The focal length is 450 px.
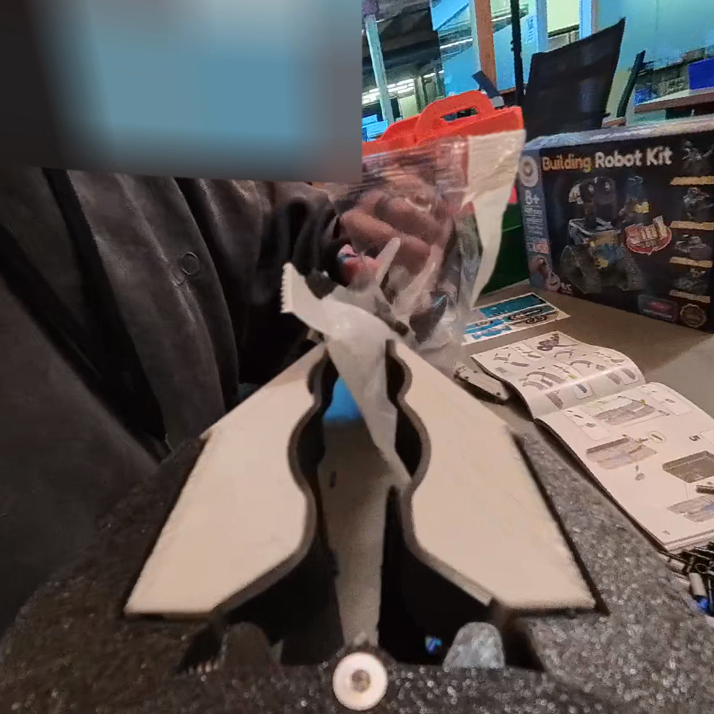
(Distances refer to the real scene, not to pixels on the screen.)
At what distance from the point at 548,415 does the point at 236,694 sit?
453 mm

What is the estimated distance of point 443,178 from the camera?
179mm

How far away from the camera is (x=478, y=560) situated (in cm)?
6.7

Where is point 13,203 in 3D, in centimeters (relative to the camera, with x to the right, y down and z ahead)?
(-18.2, -8.0, 25.1)

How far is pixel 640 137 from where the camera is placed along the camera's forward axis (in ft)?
1.699

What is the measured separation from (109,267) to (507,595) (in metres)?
0.303

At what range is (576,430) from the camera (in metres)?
0.417

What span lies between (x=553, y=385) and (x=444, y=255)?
37.2 centimetres

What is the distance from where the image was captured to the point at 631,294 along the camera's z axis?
2.006ft

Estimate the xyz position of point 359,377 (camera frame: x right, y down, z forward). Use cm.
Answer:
(0.1, 0.6, 12.7)

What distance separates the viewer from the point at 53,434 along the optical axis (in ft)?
0.767

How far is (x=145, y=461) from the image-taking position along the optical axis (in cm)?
28.5

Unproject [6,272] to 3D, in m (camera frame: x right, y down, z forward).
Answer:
(-0.180, -0.042, 0.241)

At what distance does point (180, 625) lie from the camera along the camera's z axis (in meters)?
0.059

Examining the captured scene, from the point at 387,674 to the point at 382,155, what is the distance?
0.216m

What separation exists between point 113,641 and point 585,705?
0.058 metres

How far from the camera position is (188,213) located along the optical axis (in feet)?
1.220
